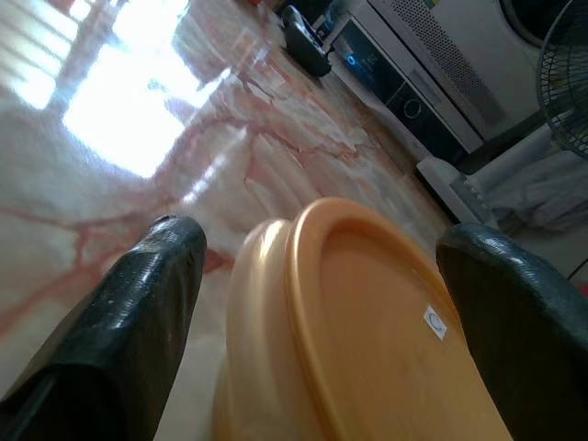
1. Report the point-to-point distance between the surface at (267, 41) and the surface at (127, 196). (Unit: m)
Around 0.414 metres.
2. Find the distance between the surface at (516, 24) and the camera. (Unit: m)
Close to 0.812 metres.
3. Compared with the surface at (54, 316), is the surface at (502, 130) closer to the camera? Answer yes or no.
No.
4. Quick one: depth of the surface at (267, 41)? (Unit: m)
Roughly 0.499 metres.
